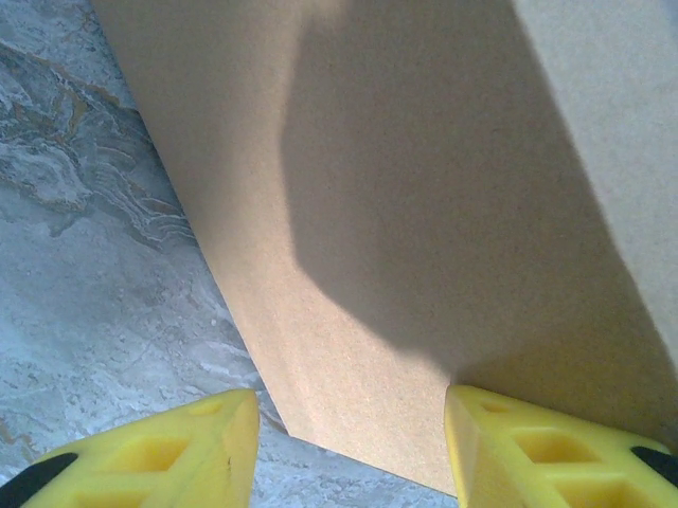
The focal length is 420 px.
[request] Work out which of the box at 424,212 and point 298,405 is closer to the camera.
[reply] box at 424,212
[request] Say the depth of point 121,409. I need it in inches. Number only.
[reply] 6.6
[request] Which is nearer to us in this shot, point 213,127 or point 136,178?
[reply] point 213,127
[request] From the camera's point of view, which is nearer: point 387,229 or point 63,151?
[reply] point 387,229
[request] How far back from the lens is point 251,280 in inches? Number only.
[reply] 6.1
